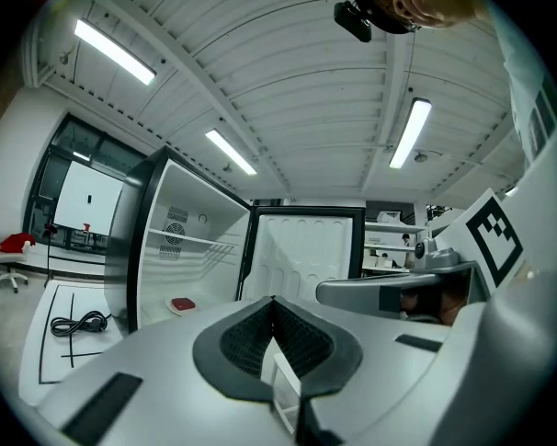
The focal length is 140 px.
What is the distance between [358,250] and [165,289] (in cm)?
69.4

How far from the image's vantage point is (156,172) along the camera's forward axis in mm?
223

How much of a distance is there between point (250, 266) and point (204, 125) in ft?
8.543

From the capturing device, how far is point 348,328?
0.054 m

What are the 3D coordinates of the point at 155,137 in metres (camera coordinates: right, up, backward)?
(-2.599, 1.847, -2.087)

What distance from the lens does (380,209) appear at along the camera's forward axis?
3.269 meters

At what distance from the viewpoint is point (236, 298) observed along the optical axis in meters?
0.505

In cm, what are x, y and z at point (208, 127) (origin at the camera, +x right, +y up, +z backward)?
(-121.0, 167.6, -198.8)

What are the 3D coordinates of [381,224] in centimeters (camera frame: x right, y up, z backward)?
(246.8, -4.0, -291.4)

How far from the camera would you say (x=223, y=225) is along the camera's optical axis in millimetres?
605

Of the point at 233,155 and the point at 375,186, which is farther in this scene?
the point at 375,186

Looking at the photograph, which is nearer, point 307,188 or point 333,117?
point 333,117

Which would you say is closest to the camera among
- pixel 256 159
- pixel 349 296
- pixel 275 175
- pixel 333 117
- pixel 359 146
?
pixel 349 296

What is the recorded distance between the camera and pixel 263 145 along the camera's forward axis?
2404 millimetres

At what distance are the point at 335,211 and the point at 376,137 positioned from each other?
6.859 feet

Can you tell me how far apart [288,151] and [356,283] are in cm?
273.5

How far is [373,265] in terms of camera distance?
2.766 metres

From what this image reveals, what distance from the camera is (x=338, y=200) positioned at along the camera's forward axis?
3.795 metres

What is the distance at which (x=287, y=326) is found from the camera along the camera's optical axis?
82mm

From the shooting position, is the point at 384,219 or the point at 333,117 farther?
the point at 384,219

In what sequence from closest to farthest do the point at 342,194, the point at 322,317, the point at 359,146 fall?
the point at 322,317, the point at 359,146, the point at 342,194

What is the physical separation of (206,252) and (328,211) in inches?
22.00

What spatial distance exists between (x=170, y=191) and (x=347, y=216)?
0.587 m
